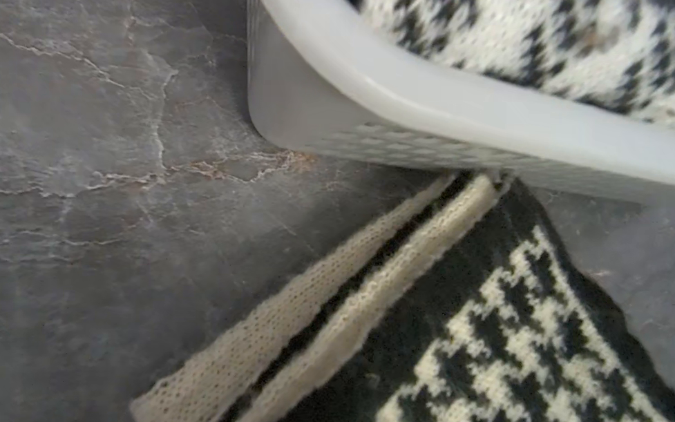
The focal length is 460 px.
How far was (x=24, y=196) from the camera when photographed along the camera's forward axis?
0.448 feet

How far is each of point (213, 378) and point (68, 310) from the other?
0.050 metres

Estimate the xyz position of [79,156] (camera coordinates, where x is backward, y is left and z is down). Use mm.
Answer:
(-148, 90, -18)

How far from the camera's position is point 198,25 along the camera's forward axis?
0.605 feet

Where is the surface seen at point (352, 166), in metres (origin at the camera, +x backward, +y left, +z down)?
(-0.207, -0.005, -0.018)

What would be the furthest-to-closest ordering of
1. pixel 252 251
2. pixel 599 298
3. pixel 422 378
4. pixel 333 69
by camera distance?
1. pixel 599 298
2. pixel 252 251
3. pixel 422 378
4. pixel 333 69

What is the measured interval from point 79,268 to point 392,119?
0.371ft

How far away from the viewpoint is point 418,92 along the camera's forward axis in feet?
0.285

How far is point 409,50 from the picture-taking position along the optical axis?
0.305 ft

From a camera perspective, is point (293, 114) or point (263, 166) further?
point (263, 166)

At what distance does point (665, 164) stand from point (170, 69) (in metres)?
0.156

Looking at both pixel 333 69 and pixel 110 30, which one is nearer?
pixel 333 69

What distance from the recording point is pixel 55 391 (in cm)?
13.0

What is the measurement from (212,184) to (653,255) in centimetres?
26.6

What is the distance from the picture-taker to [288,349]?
0.491 feet

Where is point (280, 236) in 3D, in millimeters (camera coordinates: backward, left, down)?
(-181, 23, 9)

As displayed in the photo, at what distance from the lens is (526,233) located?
7.62 inches

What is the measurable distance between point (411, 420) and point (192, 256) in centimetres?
8.6

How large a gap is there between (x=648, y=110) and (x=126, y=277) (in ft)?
0.529

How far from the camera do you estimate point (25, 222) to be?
135mm

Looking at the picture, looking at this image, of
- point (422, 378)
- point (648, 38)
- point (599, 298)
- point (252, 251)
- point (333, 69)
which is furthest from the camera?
point (599, 298)

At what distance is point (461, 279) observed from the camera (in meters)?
0.171

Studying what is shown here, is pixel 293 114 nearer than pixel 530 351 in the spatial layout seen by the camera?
Yes
